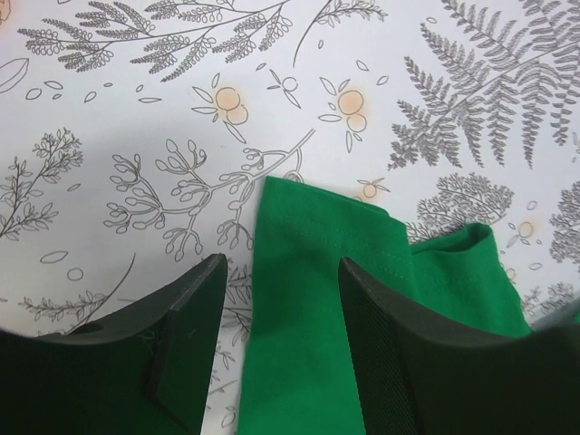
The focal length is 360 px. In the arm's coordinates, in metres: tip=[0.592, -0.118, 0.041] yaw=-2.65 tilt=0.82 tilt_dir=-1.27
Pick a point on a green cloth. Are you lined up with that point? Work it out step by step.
Green cloth: at (299, 384)
Going straight down, the gripper lands at: (272, 256)
Offset right in the picture ≈ 0.014 m
Offset up in the picture ≈ -0.065 m
Picture right, in the arm's axes = (cos(yaw), sin(yaw)) = (cos(-2.65), sin(-2.65)) = (-0.882, -0.472)
Picture up, in the arm's axes = (-sin(yaw), cos(yaw)) = (0.472, -0.882)
Move = offset right * picture right + offset up * picture up = 0.014 * (-0.882, -0.472) + (-0.065) * (0.472, -0.882) = (-0.043, 0.051) m
Goal = tip + move = (0.592, -0.118) + (-0.043, 0.051) = (0.549, -0.067) m
Length of the move = sqrt((-0.043)^2 + 0.051^2) = 0.067 m
Lined up (within 0.02 m)? 0.067 >= 0.02, so no
